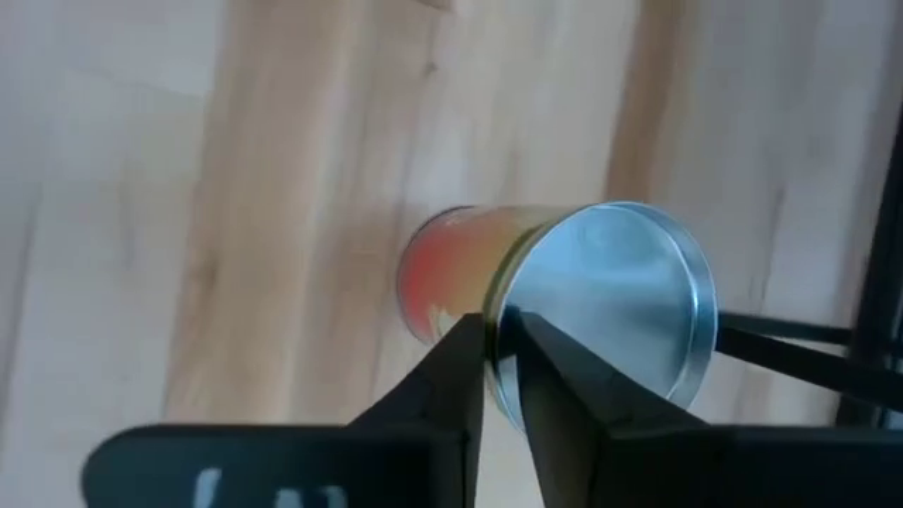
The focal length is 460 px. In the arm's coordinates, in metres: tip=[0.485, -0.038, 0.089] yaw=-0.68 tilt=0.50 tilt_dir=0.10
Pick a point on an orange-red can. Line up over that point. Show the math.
Orange-red can: at (593, 318)
Where the gripper would land: (437, 313)
Offset right in the image ≈ 0.029 m
Offset up in the image ≈ 0.003 m
Image right, in the arm's axes = (cos(yaw), sin(yaw)) = (cos(-0.68), sin(-0.68)) = (0.778, -0.629)
Image up, in the arm's axes = (-sin(yaw), cos(yaw)) = (0.629, 0.778)
Move = offset right × image right + offset up × image up = 0.029 × (0.778, -0.629) + 0.003 × (0.629, 0.778) = (0.024, -0.016) m
Goal = tip + move = (0.485, -0.038) + (0.024, -0.016) = (0.509, -0.054) m
Length of the move = √(0.024² + (-0.016)²) = 0.029 m
Lined up already (within 0.02 m)? 0.029 ≥ 0.02, so no
